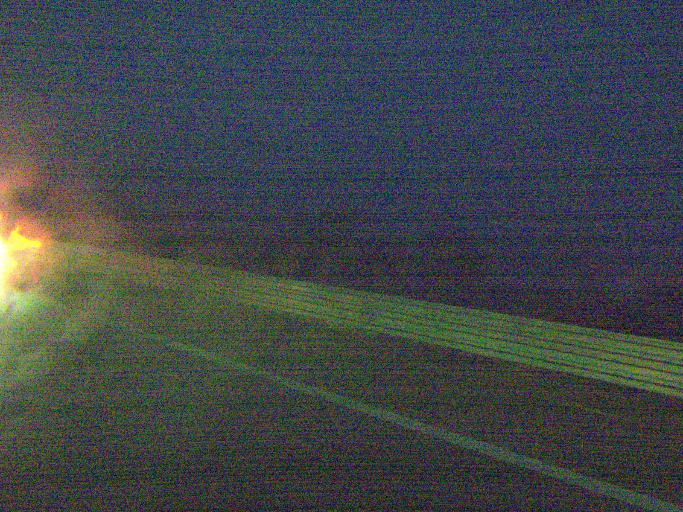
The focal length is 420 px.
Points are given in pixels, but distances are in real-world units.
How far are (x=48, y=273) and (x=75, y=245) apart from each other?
1355 mm

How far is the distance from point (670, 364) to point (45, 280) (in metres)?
15.4

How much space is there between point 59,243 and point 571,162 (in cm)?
1833

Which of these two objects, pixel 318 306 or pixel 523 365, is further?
pixel 318 306

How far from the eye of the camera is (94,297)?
10.7 m

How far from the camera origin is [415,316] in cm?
801

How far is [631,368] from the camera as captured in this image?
6.09 metres

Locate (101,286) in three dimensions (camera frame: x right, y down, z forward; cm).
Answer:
(-746, 91, 1323)

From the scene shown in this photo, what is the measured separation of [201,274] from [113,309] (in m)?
2.55

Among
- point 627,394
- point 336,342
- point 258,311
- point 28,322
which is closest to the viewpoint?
point 627,394

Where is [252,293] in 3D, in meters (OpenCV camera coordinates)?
(-2.16, 0.88, 10.31)

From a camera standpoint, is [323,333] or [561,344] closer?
[561,344]

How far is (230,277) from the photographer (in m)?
10.9

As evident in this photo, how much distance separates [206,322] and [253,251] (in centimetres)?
5050

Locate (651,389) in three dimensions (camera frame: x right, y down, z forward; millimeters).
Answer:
(4473, 1861, 5960)

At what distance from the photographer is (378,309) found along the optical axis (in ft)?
27.8

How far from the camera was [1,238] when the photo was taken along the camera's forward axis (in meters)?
7.62

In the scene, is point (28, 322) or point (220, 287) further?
point (220, 287)

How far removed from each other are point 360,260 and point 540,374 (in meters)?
53.3

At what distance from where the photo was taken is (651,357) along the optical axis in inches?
237

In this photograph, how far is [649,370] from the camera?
599 cm

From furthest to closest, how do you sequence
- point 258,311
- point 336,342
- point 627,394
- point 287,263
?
point 287,263 > point 258,311 > point 336,342 > point 627,394

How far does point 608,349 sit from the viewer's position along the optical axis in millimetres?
6330
